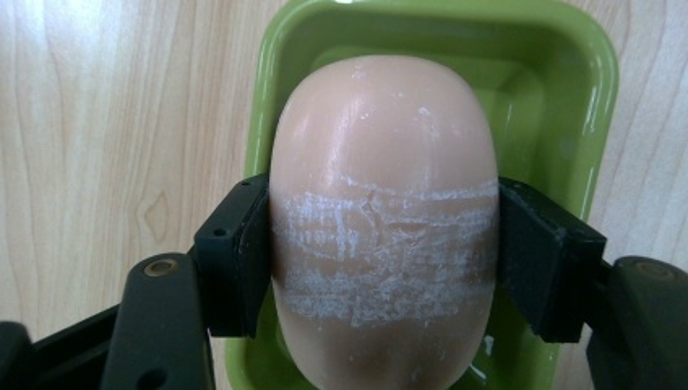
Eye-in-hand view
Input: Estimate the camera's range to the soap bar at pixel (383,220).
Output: 0.065 m
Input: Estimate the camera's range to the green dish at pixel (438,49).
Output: 0.101 m
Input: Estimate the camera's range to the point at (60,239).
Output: 0.152 m
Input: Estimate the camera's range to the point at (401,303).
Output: 0.068 m
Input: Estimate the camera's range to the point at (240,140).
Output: 0.134 m
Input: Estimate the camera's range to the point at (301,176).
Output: 0.068 m
